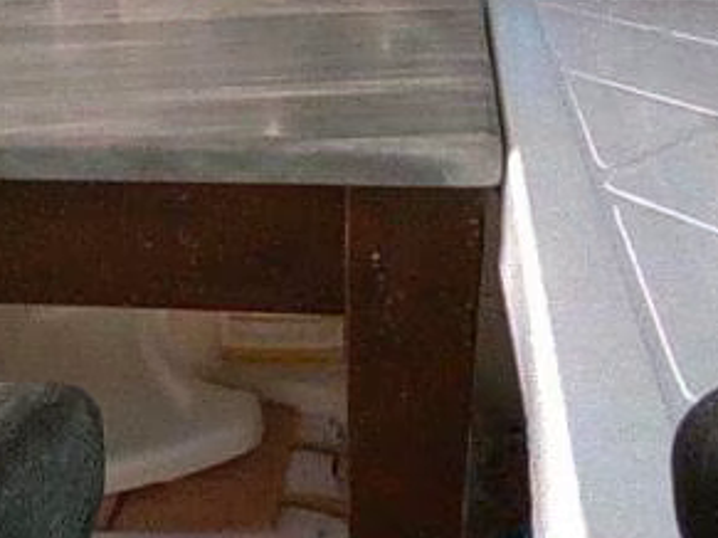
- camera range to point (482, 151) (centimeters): 40.2
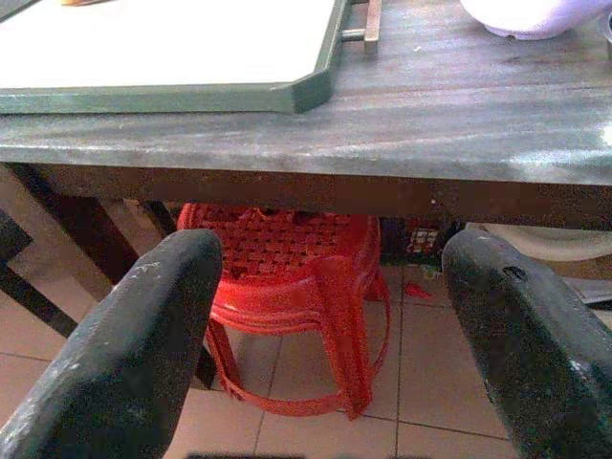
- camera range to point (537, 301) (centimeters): 6.9
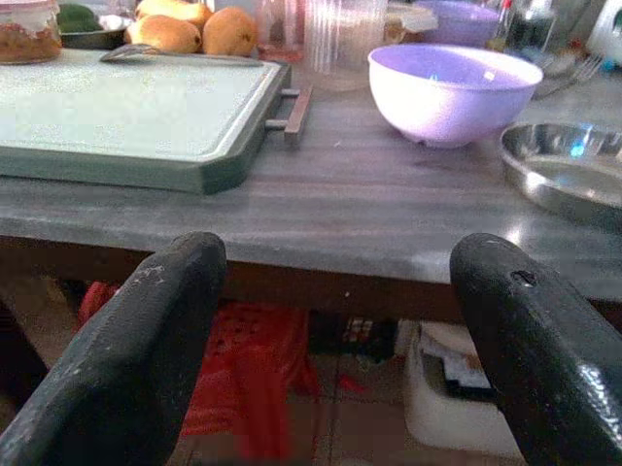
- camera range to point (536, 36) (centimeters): 63.6
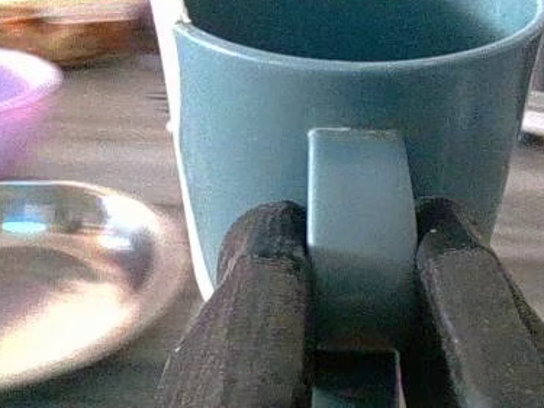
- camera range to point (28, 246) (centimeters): 26.2
